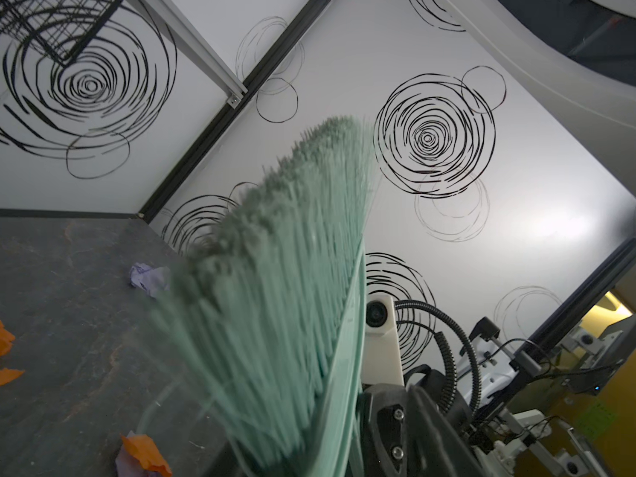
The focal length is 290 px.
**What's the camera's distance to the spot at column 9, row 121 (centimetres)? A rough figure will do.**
Approx. 47 cm.

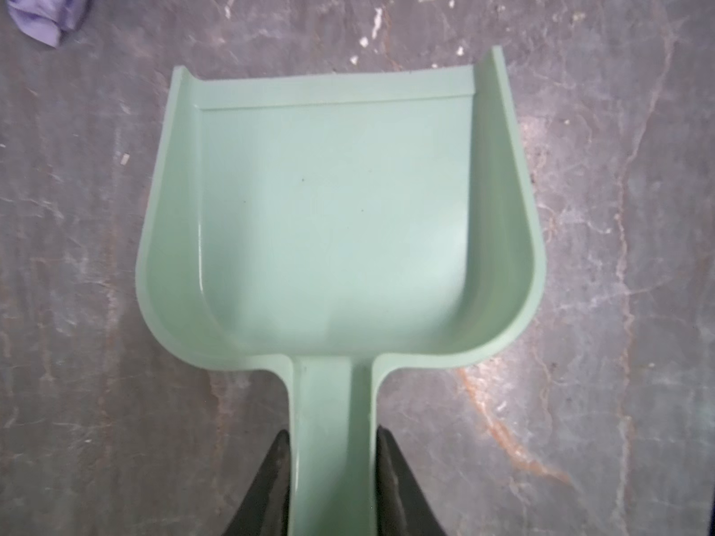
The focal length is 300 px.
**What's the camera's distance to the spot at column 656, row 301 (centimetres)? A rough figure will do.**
Approx. 14 cm.

